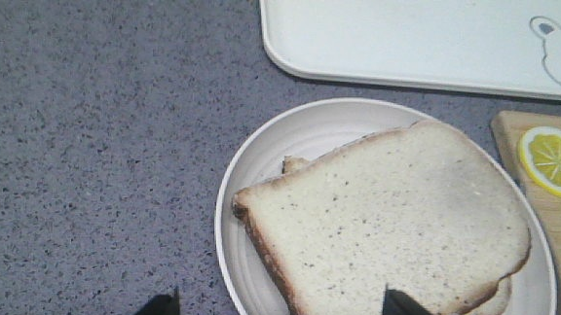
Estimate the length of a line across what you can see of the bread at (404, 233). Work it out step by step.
Real size ≈ 13.9 cm
Edge pixels: (283, 296), (505, 181)
Size in the image = √((505 − 283)² + (296 − 181)²) = 250 px
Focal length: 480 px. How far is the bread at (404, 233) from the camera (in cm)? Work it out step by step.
Distance from the camera = focal length × real size / size in the image = 480 × 13.9 / 250 = 26.7 cm
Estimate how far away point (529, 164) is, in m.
0.330
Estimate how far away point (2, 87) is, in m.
0.297
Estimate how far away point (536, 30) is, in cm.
44.0
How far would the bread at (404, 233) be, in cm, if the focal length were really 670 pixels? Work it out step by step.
Distance from the camera = focal length × real size / size in the image = 670 × 13.9 / 250 = 37.3 cm
